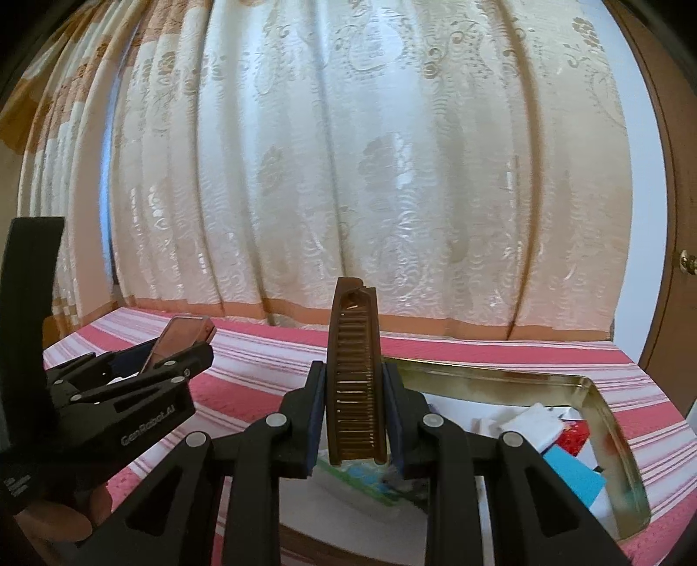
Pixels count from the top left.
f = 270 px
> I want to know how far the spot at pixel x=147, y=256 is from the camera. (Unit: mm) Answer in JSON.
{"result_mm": 467}
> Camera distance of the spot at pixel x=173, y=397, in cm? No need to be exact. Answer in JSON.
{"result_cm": 9}
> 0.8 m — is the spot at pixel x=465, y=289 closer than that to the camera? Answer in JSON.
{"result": true}
